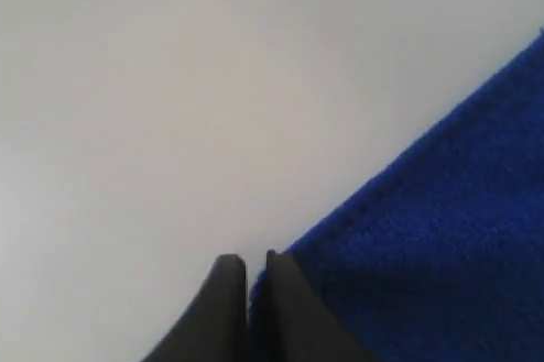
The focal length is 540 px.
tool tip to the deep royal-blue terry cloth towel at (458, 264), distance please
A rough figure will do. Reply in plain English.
The separation between the fingertips and the deep royal-blue terry cloth towel at (458, 264) measures 45 mm.
